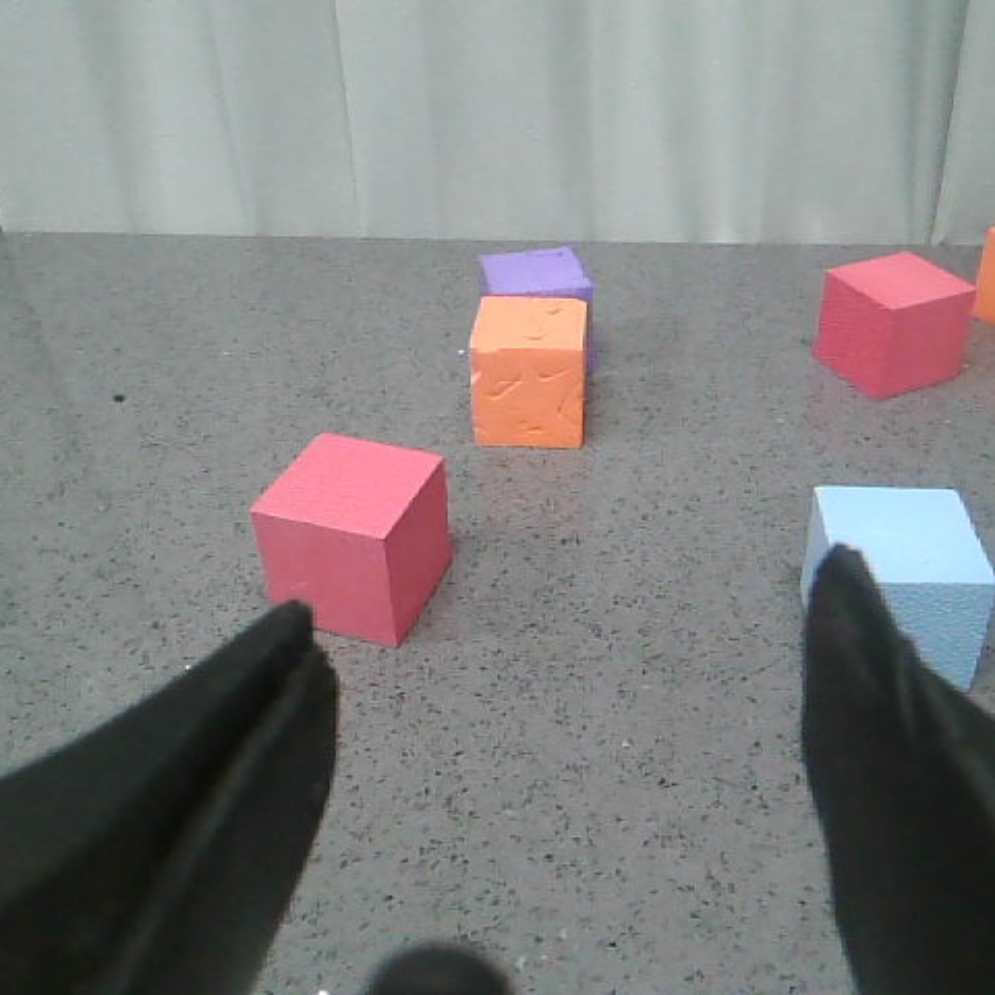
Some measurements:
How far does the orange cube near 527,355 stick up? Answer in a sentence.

As it sits, the orange cube near 527,355 is 63 millimeters tall.

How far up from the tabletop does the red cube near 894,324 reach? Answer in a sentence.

As it sits, the red cube near 894,324 is 60 millimeters tall.

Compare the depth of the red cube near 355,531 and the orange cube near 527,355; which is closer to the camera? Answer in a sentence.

Weighing the red cube near 355,531 against the orange cube near 527,355 for camera distance, the nearer is the red cube.

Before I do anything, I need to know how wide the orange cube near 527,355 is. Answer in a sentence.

To fit around the orange cube near 527,355, the fingers should spread 58 millimeters.

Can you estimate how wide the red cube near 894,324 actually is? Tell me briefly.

Measured across, the red cube near 894,324 comes to 84 millimeters.

